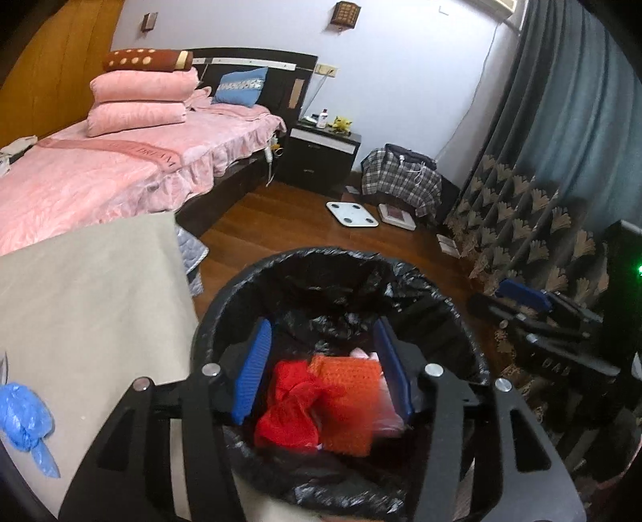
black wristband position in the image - not visible
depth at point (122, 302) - 0.21 metres
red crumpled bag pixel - (289, 409)
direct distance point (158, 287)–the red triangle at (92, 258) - no red triangle visible
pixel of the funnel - not in view
